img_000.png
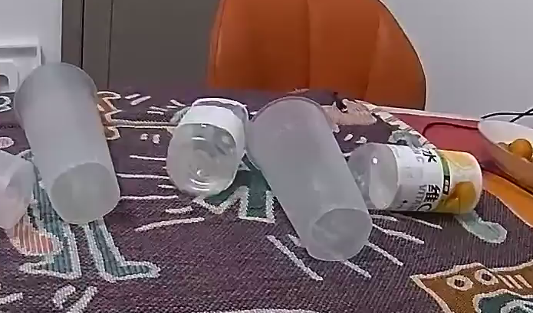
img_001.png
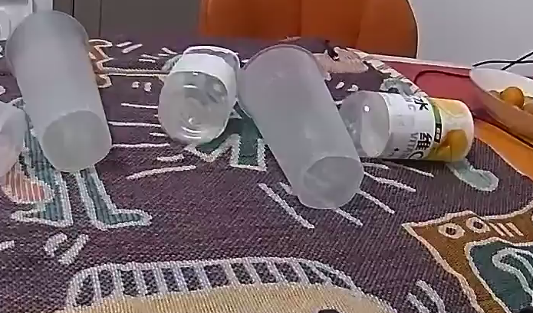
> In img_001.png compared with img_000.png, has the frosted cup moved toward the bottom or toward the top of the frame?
toward the top
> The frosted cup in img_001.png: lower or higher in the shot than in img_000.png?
higher
